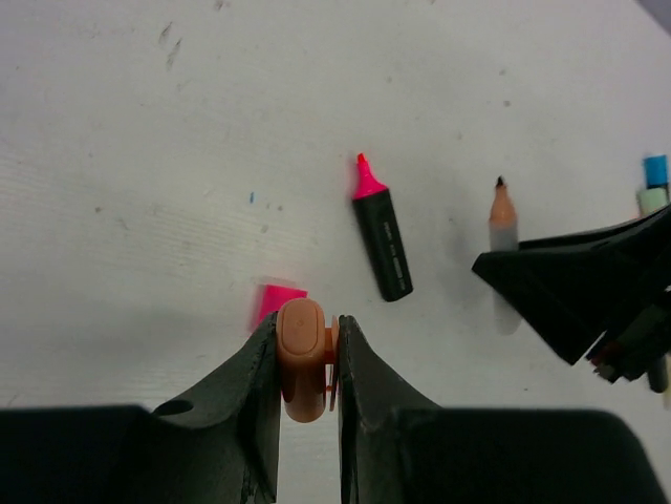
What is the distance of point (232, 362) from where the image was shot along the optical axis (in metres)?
0.10

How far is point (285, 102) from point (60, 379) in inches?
7.40

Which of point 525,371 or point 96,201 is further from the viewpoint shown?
point 525,371

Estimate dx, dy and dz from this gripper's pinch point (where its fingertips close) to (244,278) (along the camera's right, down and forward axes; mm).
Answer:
(-47, -11, 84)

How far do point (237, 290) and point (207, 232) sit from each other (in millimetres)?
36

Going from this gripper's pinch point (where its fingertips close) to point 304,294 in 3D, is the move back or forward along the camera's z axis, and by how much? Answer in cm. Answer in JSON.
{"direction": "forward", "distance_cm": 9.0}

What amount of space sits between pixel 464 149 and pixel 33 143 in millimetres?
278

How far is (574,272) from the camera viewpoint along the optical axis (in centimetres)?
21.2

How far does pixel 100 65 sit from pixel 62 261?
9.7cm

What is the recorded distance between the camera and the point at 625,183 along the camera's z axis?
0.45 m

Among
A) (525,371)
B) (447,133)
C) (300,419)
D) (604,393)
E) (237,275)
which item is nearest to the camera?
(300,419)

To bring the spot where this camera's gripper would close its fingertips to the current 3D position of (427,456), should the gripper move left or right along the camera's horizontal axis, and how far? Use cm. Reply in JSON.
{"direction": "right", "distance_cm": 1.6}

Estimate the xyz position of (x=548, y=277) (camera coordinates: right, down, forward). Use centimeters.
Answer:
(11.4, 1.2, 22.4)

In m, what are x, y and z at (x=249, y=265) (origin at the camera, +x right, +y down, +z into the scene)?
(-0.053, 0.006, 0.234)

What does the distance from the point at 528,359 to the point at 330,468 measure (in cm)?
20.6

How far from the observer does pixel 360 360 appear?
0.332 feet

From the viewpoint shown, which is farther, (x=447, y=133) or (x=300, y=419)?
(x=447, y=133)

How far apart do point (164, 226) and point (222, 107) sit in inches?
2.91

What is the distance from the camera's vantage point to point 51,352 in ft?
0.61

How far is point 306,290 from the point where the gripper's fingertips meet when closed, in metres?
0.10

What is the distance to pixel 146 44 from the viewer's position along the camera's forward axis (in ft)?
0.68

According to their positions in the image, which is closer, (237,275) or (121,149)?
(121,149)

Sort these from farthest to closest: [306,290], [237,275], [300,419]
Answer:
[306,290], [237,275], [300,419]

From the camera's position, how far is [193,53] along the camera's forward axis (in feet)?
0.72

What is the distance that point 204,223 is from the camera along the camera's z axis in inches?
8.72

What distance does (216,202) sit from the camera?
225 millimetres

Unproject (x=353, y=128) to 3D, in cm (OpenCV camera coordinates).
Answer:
(0.8, -8.4, 27.1)
